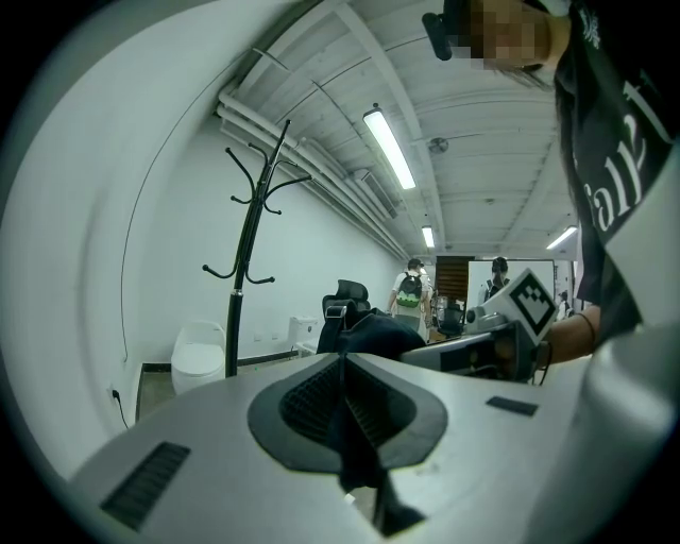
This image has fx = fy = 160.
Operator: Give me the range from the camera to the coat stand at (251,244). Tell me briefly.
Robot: Looks like 0.59 m.
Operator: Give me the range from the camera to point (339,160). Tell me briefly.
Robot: Looks like 2.13 m.
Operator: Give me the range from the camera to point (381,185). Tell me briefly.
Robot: Looks like 2.54 m.
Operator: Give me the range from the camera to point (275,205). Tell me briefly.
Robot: Looks like 1.89 m.
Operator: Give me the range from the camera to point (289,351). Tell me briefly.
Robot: Looks like 2.07 m.
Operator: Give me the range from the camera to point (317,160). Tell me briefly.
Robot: Looks like 1.77 m.
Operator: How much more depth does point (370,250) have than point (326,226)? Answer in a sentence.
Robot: I'd say 1.23 m.
